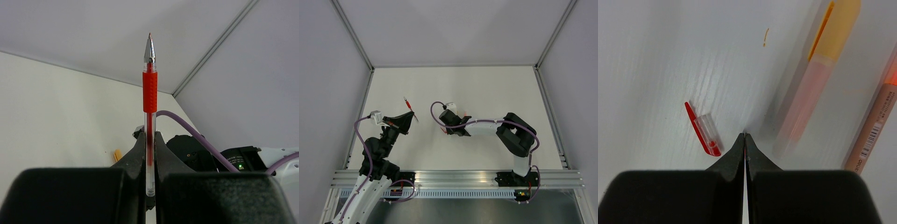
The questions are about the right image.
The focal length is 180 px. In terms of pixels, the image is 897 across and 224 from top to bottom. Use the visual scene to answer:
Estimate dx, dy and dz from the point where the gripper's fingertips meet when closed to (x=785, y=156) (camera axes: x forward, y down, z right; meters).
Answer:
(0.006, 0.017, 0.035)

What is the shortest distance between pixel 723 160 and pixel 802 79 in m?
0.089

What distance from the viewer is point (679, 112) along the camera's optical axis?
154 mm

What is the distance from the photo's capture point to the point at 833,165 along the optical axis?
154mm

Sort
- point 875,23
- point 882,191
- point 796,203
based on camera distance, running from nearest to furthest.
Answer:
point 796,203
point 875,23
point 882,191

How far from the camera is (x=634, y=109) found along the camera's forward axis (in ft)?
0.514

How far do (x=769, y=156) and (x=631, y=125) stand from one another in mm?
123

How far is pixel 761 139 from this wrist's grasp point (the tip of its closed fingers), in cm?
1.5

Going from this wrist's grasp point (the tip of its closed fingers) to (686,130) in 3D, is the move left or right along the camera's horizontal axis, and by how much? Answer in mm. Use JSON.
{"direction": "left", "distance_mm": 50}

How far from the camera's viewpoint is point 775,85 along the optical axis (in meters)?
0.144

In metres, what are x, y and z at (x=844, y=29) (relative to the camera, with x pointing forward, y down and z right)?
(0.119, -0.054, 0.064)

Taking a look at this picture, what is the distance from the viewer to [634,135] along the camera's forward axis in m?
0.162

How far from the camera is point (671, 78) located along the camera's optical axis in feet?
0.489

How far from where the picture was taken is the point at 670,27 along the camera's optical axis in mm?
141

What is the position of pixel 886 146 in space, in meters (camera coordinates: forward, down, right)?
(0.148, 0.028, 0.114)

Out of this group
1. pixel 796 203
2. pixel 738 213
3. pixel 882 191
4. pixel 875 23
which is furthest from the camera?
pixel 882 191

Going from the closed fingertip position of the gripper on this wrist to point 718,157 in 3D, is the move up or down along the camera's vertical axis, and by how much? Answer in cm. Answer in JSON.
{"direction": "down", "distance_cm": 1.8}

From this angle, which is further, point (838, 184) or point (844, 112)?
point (844, 112)

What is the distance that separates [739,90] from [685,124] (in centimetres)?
5.5

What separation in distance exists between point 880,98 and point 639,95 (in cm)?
19.2

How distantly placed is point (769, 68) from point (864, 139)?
9.2 centimetres

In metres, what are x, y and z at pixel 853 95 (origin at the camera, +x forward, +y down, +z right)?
(0.141, -0.013, 0.084)

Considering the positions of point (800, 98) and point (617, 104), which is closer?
point (800, 98)

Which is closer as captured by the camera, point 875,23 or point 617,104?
point 875,23

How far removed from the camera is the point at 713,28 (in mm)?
139

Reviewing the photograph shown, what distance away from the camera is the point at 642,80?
15.1 cm

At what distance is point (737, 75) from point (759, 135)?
0.172ft
